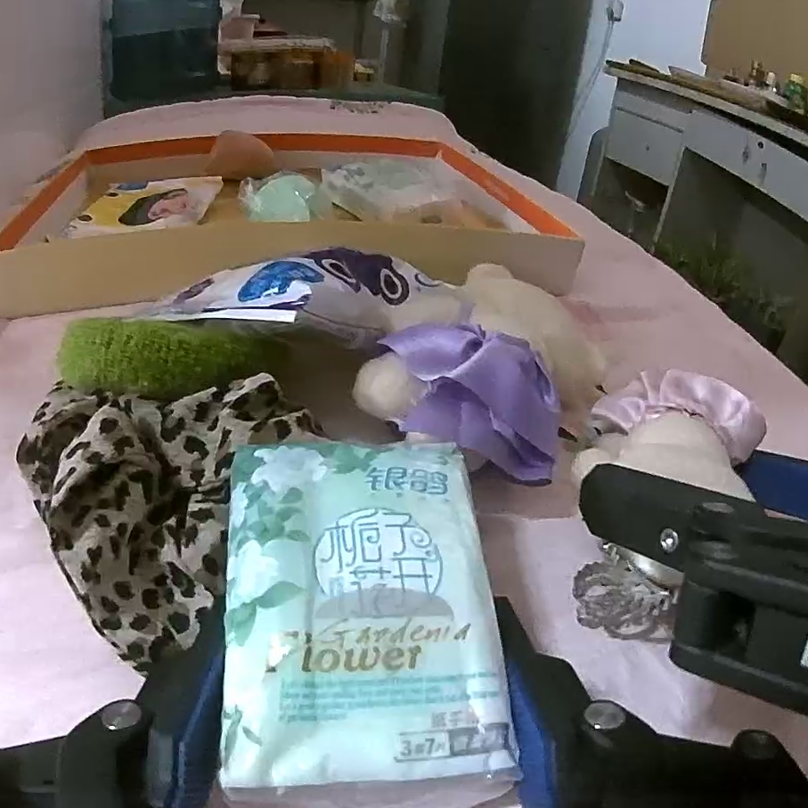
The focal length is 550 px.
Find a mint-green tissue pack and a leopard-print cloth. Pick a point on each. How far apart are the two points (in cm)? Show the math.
Mint-green tissue pack: pixel (357, 621), depth ≈ 9.2 cm
Leopard-print cloth: pixel (131, 506), depth ≈ 11.5 cm
Gap across the image ≈ 5.4 cm
Depth gap = 11.5 - 9.2 = 2.3 cm
Distance = sqrt(gap across the image^2 + depth gap^2) = sqrt(5.4^2 + 2.3^2) = 5.9 cm
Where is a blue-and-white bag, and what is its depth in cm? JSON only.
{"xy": [311, 292], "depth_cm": 12.8}
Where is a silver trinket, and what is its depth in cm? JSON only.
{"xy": [626, 602], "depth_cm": 12.6}
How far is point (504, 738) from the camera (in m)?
0.080
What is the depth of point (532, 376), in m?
0.150
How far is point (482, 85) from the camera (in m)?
1.911
